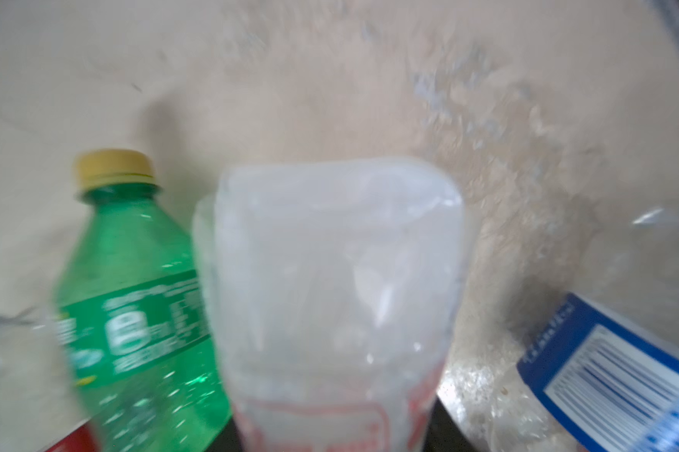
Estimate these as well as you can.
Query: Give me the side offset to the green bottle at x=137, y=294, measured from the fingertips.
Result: 3.2 in to the left.
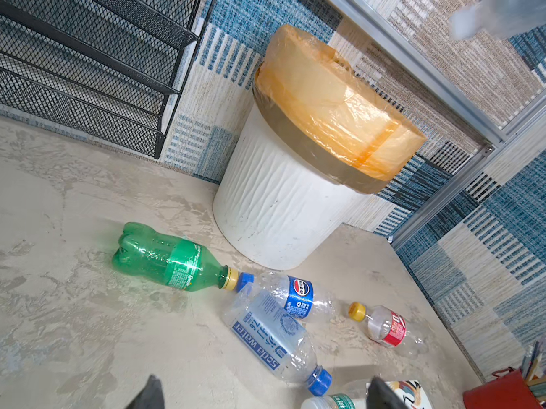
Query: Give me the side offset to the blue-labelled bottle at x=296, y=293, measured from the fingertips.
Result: 2.0 in to the right.
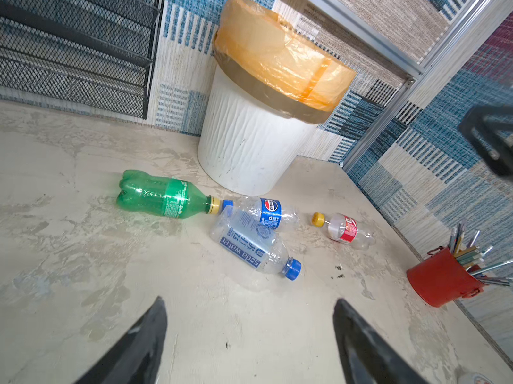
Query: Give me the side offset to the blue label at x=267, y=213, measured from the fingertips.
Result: 1.5 in to the right.
